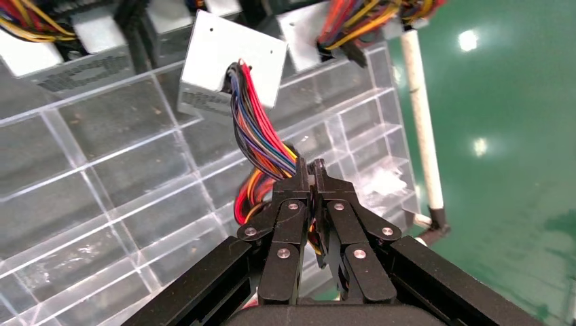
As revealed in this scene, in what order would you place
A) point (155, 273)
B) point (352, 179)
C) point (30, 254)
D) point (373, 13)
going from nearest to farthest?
point (373, 13)
point (30, 254)
point (155, 273)
point (352, 179)

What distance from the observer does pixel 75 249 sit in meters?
0.389

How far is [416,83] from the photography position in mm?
528

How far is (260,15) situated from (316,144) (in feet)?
0.766

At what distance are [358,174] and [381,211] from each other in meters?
0.090

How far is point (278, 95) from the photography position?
48.0cm

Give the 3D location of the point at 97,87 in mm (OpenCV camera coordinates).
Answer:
(-226, -91, 345)

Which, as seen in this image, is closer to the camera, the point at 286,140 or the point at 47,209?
the point at 47,209

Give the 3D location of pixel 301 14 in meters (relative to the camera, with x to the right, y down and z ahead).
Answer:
(0.013, -0.168, 0.327)

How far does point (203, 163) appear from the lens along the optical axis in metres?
0.444

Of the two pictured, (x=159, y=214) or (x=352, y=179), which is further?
(x=352, y=179)

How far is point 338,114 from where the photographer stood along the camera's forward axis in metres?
0.507

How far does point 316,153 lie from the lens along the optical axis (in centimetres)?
54.3

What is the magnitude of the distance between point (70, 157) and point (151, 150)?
0.092 m

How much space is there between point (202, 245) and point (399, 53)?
481 mm

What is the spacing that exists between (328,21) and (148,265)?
414 mm

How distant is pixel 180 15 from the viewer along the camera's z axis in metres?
0.271

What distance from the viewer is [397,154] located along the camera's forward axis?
60.5cm

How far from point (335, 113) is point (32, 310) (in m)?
0.514

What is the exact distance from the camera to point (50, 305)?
1.278 feet

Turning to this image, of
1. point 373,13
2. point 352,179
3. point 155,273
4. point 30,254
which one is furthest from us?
point 352,179

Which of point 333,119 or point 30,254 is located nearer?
point 30,254

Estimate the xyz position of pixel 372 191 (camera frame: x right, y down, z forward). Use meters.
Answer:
(0.162, 0.051, 0.582)
